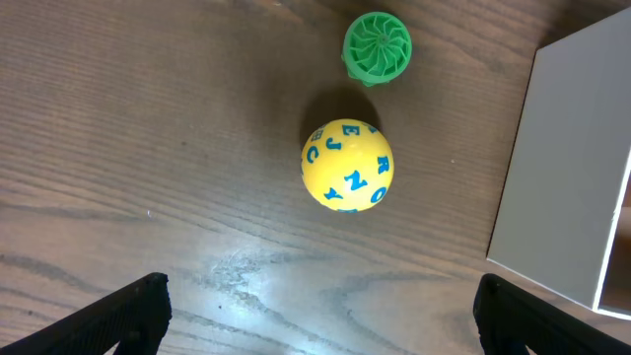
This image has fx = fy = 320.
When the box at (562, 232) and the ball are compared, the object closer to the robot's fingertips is the ball.
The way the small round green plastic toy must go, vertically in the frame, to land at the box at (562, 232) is down.
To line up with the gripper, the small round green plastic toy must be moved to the left in this image.
